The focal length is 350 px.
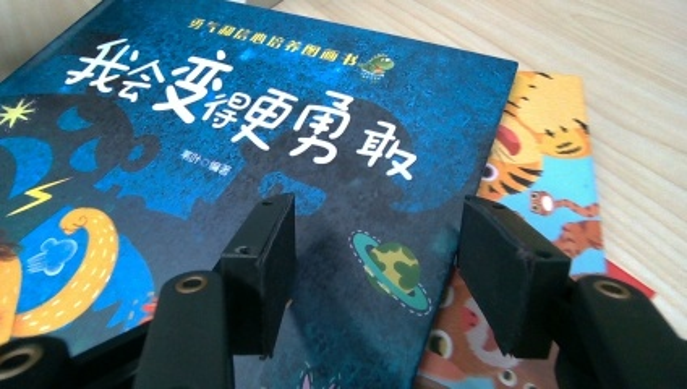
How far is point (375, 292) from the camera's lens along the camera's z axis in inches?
3.47

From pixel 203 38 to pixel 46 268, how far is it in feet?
0.40

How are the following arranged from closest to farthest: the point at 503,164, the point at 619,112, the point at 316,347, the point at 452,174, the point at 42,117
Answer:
the point at 316,347 < the point at 452,174 < the point at 503,164 < the point at 42,117 < the point at 619,112

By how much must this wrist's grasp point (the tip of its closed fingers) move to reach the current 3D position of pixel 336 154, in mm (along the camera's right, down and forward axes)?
(-11, -19, 2)

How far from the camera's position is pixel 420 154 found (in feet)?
0.36

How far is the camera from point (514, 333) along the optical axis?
7.0cm

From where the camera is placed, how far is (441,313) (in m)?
0.10

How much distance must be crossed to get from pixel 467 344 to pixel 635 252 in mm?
90

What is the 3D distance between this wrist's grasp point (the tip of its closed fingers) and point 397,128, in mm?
31

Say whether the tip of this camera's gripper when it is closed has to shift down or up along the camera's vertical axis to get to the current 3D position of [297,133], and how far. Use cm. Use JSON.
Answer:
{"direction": "up", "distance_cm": 2.8}

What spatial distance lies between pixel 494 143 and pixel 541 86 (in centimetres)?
4.3

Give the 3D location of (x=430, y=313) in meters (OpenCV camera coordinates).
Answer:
(0.021, 0.029, 0.085)

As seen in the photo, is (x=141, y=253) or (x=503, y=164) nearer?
(x=141, y=253)

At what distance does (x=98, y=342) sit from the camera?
87 millimetres

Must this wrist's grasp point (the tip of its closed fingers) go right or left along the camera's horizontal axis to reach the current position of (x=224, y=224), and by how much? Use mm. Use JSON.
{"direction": "left", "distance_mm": 43}

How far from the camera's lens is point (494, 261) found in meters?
0.08

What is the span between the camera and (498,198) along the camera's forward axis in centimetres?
11.6

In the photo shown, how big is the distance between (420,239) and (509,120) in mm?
71

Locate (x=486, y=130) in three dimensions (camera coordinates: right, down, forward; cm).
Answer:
(5.0, -2.2, 12.1)

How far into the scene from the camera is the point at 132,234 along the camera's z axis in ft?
0.33

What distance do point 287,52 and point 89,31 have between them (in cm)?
11.0

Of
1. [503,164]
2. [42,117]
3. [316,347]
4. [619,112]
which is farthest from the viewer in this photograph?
[619,112]

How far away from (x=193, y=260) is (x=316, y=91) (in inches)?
3.07

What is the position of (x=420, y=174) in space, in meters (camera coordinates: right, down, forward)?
(0.023, -0.006, 0.106)

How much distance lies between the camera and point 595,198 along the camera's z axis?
0.393 feet
